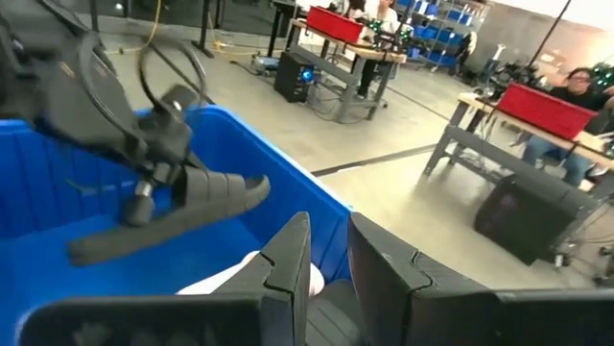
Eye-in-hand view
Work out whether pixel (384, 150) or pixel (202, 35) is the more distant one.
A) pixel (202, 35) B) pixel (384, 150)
A
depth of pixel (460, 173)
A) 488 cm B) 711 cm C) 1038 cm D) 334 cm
D
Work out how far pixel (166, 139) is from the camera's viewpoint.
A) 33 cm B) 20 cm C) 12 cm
A
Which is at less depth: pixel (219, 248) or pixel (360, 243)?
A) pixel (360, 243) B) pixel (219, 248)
A
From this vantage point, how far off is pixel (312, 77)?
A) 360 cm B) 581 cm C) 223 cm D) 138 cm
A
